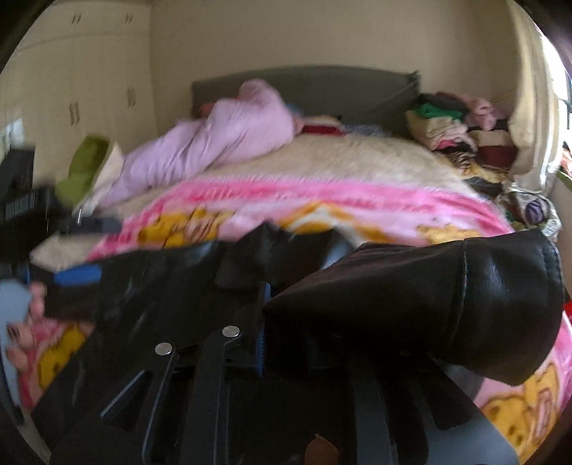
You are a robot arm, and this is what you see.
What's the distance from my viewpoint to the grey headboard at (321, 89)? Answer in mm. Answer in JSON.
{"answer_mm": 1522}

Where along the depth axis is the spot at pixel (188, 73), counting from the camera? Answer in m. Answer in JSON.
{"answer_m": 1.772}

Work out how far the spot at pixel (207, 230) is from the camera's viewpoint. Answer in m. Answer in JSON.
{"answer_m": 0.417}

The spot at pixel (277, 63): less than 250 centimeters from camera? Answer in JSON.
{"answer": true}

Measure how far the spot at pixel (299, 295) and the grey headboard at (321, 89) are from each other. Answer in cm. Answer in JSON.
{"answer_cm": 191.7}

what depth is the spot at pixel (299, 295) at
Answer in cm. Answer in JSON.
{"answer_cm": 8.5}

